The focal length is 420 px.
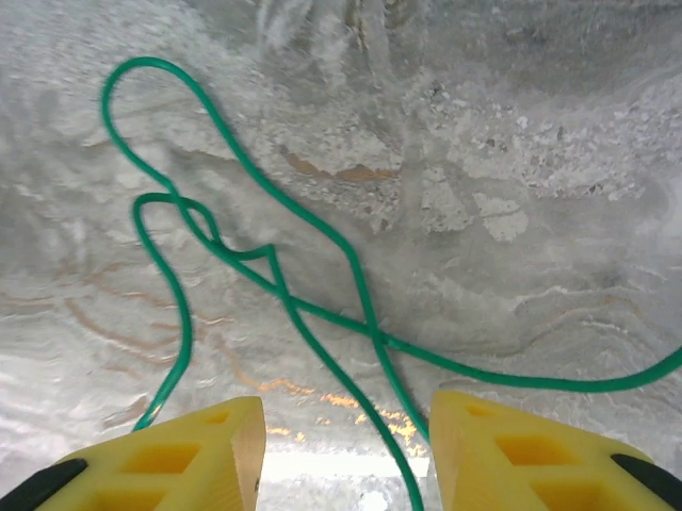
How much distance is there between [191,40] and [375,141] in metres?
0.076

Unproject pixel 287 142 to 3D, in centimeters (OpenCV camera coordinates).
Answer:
(-1.8, -3.7, 13.6)

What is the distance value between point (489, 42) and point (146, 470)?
0.133 m

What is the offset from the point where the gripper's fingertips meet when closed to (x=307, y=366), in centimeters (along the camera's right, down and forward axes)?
(-1.2, 0.1, 4.3)

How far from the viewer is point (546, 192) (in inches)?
4.60

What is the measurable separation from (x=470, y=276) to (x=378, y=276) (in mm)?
27

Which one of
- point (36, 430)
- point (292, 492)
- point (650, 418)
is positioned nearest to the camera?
point (650, 418)

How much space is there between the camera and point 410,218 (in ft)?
0.415

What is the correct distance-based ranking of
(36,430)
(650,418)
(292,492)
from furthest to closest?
(36,430) > (292,492) > (650,418)

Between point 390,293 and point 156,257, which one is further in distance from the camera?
point 156,257

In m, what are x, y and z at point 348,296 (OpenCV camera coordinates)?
(0.002, 0.013, 0.132)

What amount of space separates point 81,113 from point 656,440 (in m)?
0.216

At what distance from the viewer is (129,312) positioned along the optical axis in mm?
153

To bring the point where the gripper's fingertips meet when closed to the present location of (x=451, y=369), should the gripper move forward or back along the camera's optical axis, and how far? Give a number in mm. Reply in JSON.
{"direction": "forward", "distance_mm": 30}

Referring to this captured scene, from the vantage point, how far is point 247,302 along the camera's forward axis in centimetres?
14.1

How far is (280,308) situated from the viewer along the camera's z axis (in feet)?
0.452

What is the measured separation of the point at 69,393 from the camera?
0.161 m

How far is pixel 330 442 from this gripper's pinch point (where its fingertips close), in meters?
0.049

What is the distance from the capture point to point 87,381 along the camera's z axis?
15.9 cm

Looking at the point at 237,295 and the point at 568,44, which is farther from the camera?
the point at 237,295

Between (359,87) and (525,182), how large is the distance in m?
0.058

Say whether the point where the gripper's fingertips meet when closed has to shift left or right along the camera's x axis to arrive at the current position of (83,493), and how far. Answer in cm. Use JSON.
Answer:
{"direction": "left", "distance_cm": 3.7}

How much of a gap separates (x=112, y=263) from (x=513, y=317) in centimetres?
14.0

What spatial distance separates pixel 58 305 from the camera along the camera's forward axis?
161 mm

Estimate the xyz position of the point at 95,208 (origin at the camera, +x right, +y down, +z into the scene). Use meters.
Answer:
(-0.093, -0.018, 0.156)

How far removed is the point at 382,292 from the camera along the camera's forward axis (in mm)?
129
